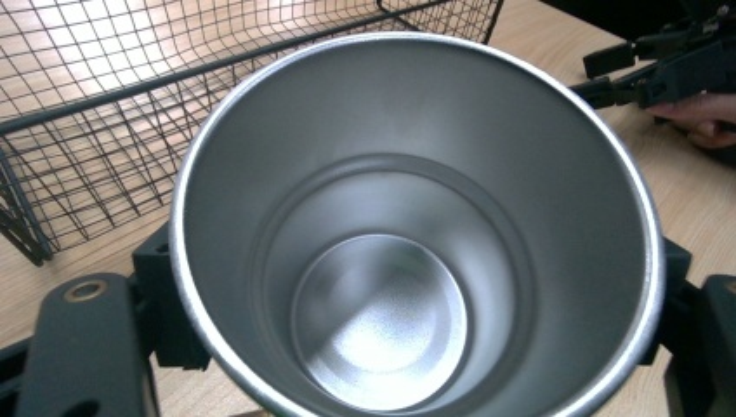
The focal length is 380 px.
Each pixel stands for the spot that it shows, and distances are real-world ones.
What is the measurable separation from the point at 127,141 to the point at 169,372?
6.50 inches

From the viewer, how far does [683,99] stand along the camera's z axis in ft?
0.920

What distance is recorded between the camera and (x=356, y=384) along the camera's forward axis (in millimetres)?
103

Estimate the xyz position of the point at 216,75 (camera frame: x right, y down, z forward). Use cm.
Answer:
(-12.6, -11.0, 31.0)

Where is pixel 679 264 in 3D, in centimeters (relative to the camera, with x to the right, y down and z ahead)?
(5.7, 1.0, 6.8)

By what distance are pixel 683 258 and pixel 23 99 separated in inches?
15.00

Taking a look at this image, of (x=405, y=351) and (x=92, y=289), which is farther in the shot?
(x=405, y=351)

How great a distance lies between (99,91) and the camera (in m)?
0.287

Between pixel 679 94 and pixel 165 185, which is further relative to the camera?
pixel 679 94

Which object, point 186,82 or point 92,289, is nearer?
point 92,289

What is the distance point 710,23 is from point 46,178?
1.512 ft

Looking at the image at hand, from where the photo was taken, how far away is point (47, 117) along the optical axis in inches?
5.75

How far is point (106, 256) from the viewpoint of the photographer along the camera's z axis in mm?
202

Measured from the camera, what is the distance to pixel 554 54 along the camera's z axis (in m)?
0.408

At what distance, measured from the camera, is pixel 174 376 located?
0.171 metres

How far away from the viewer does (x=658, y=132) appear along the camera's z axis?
1.097ft

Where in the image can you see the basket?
[111,112]

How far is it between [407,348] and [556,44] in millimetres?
437

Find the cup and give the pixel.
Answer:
(417,226)
